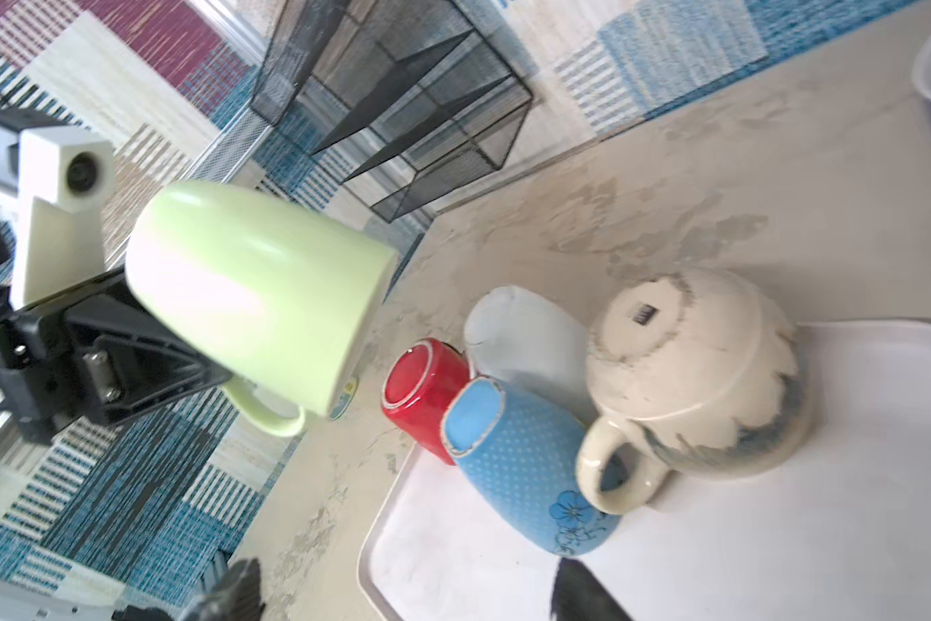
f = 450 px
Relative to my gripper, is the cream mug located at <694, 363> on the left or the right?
I'd say right.
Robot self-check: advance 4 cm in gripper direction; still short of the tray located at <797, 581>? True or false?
True.
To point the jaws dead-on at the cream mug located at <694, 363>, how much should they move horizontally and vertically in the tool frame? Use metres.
The in-plane displacement from the gripper axis to the cream mug located at <694, 363> amounts to 0.133 m to the right and 0.020 m down.
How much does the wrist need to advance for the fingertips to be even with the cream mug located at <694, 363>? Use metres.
0.121 m more.
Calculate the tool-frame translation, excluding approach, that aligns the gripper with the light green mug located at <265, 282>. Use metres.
It's 0.059 m to the left and 0.021 m up.
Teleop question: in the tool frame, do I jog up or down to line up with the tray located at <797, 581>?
In gripper coordinates, the vertical direction toward the tray located at <797, 581> is down.
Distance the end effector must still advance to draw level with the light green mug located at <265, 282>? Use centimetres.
It's 10.8 cm.
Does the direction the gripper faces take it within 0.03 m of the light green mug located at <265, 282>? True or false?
False.
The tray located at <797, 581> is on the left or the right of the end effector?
From what I can see, right.
